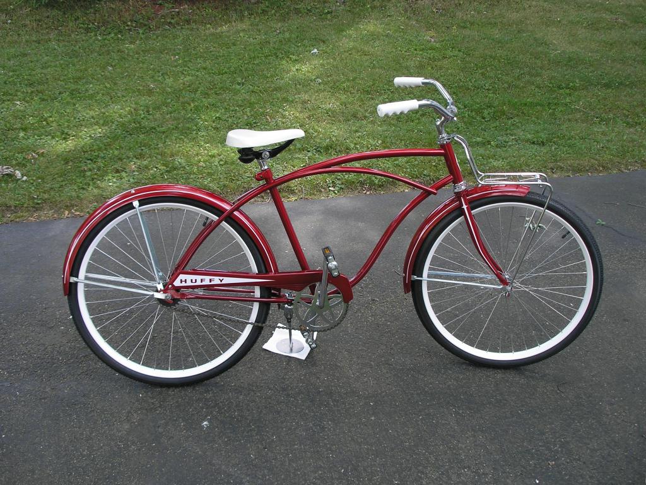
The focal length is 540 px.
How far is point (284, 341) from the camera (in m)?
2.971
